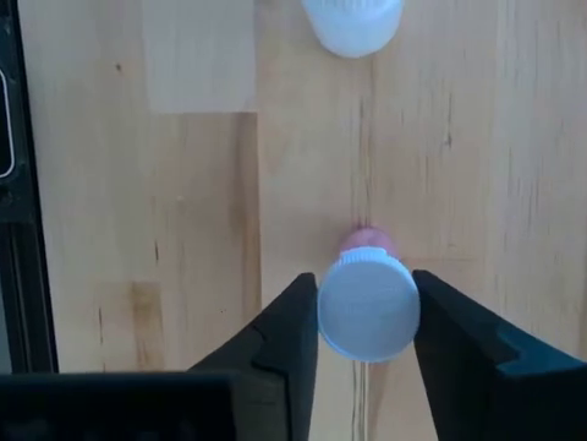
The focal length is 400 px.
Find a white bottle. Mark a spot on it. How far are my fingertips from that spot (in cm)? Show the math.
Where the fingertips would meet: at (367, 289), depth: about 10.9 cm
White bottle: at (365, 23), depth: about 11.7 cm
Forward = object depth - fingertip depth = 11.7 - 10.9 = 0.8 cm
Right of the fingertips: about 0.0 cm
Down from the fingertips: about -7.7 cm
Distance = sqrt(forward^2 + right^2 + down^2) = sqrt(0.8^2 + 0.0^2 + (-7.7)^2) = 7.7 cm
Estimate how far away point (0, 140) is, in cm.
14.2
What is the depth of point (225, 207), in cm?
15.8
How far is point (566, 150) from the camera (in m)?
0.14
